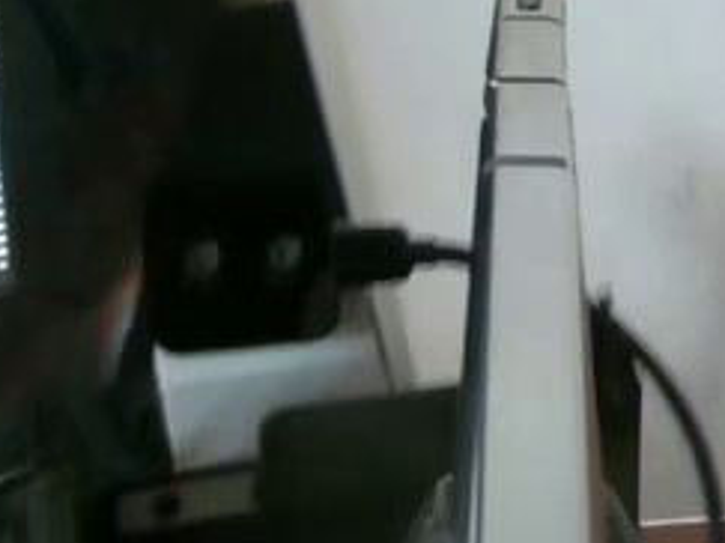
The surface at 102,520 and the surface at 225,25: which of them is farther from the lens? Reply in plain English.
That would be the surface at 225,25.
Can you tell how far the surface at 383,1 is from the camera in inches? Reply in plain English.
Roughly 19.5 in from the viewpoint.
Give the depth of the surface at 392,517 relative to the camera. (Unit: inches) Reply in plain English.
The depth is 8.5 in.
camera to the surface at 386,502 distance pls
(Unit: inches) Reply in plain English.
8.5 in or so.
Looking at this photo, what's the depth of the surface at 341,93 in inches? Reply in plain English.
21.8 in from the camera.
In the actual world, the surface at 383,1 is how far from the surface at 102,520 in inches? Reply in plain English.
Close to 13.3 in.
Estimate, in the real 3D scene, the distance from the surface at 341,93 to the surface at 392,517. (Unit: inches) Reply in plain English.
14.6 in
